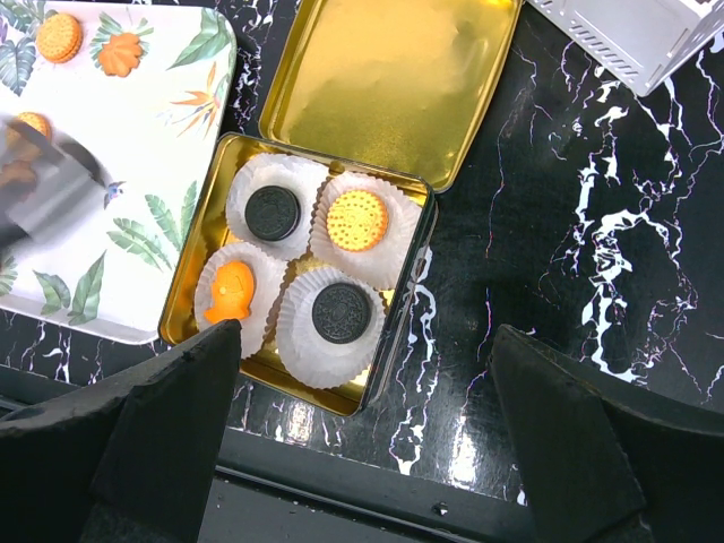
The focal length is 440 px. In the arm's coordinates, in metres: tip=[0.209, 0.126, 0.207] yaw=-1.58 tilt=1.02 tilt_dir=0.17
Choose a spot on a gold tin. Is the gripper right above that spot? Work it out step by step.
Gold tin: at (386, 84)
Spot straight below the gripper: (436, 332)
Offset right in the image: about -0.033 m
Offset up in the image: about 0.200 m
Image right, in the arm's axes = (cos(yaw), sin(yaw)) = (cos(-1.58), sin(-1.58)) = (-0.009, -1.000)
Image up, in the arm's axes = (-sin(yaw), cos(yaw)) = (1.000, -0.009)
Move = offset right * image right + offset up * image up = -0.033 * (-0.009, -1.000) + 0.200 * (1.000, -0.009) = (0.200, 0.031) m
New position = tip + move = (0.209, 0.126) + (0.200, 0.031) = (0.409, 0.157) m
Distance to move = sqrt(0.200^2 + 0.031^2) = 0.202 m
Lined up (within 0.02 m)? 0.202 >= 0.02, so no
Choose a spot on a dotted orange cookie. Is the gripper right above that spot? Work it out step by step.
Dotted orange cookie: at (358, 220)
Spot straight below the gripper: (436, 332)
Offset right in the image: about -0.055 m
Offset up in the image: about 0.085 m
Image right, in the arm's axes = (cos(yaw), sin(yaw)) = (cos(-1.58), sin(-1.58)) = (-0.009, -1.000)
Image up, in the arm's axes = (-sin(yaw), cos(yaw)) = (1.000, -0.009)
Move = offset right * image right + offset up * image up = -0.055 * (-0.009, -1.000) + 0.085 * (1.000, -0.009) = (0.085, 0.054) m
New position = tip + move = (0.209, 0.126) + (0.085, 0.054) = (0.294, 0.180) m
Distance to move = sqrt(0.085^2 + 0.054^2) = 0.101 m
Lined up (within 0.02 m)? 0.101 >= 0.02, so no
